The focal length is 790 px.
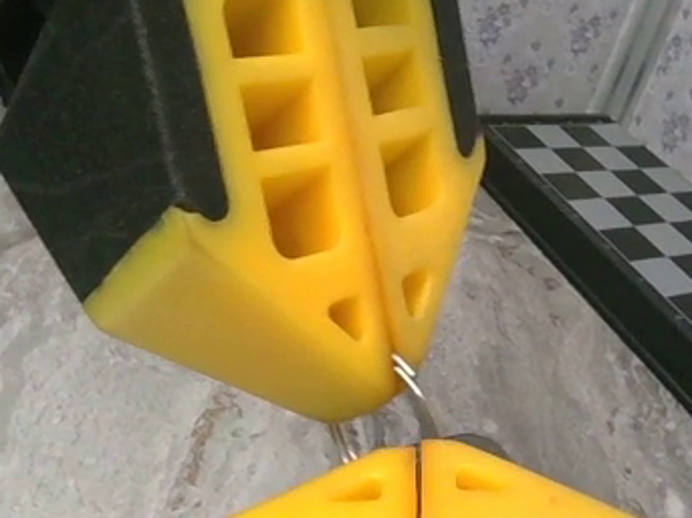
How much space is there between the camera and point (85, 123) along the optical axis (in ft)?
0.312

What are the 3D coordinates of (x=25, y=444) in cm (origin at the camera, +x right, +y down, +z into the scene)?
(-15.3, 8.8, 40.0)

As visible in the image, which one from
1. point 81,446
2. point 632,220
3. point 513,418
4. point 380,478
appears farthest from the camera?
point 632,220

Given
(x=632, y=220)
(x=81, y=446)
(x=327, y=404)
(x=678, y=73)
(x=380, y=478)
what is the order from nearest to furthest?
(x=380, y=478) < (x=327, y=404) < (x=81, y=446) < (x=632, y=220) < (x=678, y=73)

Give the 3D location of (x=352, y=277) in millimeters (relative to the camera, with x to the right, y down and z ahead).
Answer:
(1, 2, 100)

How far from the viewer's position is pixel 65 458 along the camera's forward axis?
398 millimetres

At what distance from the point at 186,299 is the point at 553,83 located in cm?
82.3

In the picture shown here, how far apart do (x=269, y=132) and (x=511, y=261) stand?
0.531m

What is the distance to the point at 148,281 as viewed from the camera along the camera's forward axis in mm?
94

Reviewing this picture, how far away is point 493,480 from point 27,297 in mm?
443

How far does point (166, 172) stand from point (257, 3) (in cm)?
2.6

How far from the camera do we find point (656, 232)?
2.012 feet

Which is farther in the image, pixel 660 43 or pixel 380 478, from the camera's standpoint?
pixel 660 43

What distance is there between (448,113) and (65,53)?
52 millimetres

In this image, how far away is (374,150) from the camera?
0.337 feet

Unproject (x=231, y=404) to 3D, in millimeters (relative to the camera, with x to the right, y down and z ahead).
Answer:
(-62, 78, 445)

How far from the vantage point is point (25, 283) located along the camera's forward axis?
1.596 ft

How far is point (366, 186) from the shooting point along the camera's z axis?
10.1cm

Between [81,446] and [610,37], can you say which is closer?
[81,446]

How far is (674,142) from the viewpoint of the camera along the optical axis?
0.814 meters

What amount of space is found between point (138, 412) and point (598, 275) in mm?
340

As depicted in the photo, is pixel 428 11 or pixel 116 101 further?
pixel 428 11

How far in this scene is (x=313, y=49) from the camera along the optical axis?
9.6cm
